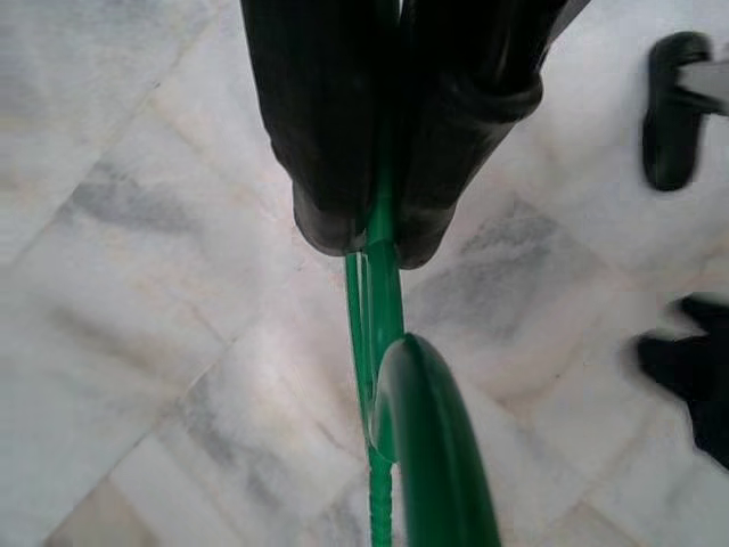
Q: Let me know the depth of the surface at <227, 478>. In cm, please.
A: 69.6 centimetres
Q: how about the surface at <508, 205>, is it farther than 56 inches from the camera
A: No
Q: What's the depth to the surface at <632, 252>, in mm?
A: 634 millimetres
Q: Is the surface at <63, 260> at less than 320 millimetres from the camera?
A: No
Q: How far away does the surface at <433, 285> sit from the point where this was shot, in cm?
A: 64.3 centimetres
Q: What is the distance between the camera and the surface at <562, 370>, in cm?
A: 65.4 centimetres
